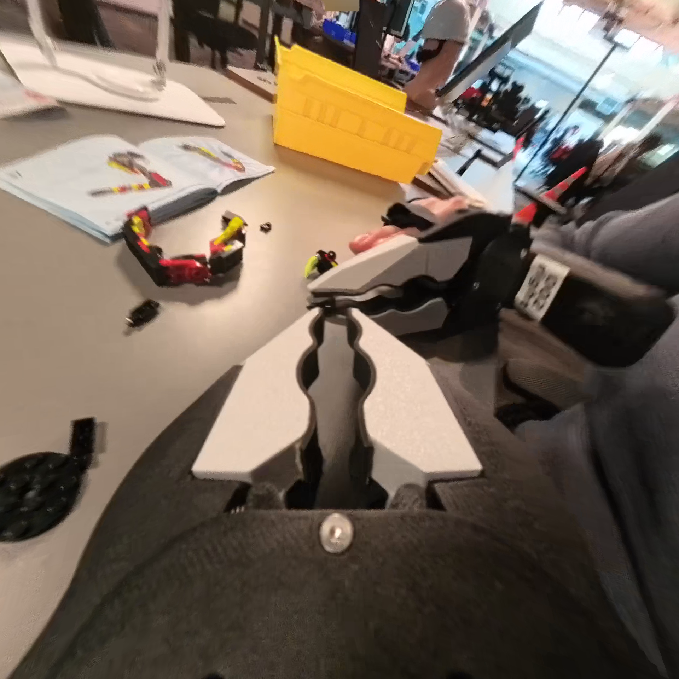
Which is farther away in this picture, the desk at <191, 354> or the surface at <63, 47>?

surface at <63, 47>

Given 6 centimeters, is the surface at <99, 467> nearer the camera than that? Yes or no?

No

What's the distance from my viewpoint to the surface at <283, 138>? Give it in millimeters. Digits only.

467

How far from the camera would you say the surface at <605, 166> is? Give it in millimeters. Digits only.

3579

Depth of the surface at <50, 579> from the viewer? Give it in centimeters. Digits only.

10.2

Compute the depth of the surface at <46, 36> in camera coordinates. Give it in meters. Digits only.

0.333

